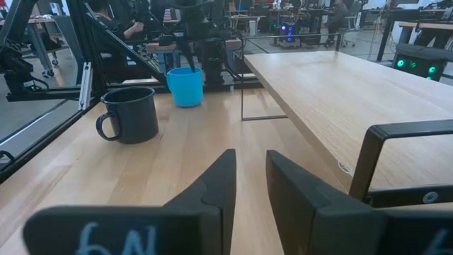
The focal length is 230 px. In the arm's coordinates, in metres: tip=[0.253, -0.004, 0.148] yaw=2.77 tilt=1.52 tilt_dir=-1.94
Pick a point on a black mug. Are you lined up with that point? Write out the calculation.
Black mug: pixel (129, 106)
Spot straight below the gripper: below the picture
Error right in the picture ≈ -0.191 m
Error up in the picture ≈ 0.312 m
Picture right, in the arm's axes = (cos(yaw), sin(yaw)) = (cos(2.77), sin(2.77)) = (-0.932, 0.363)
Picture up, in the arm's axes = (-sin(yaw), cos(yaw)) = (-0.363, -0.932)
Move = error right × picture right + error up × picture up = -0.191 × (-0.932, 0.363) + 0.312 × (-0.363, -0.932) = (0.065, -0.360) m
Target = tip + move = (0.253, -0.004) + (0.065, -0.360) = (0.318, -0.364) m
Length of the move = √(0.065² + (-0.360)²) = 0.366 m
Lined up (within 0.02 m)? 0.366 ≥ 0.02, so no
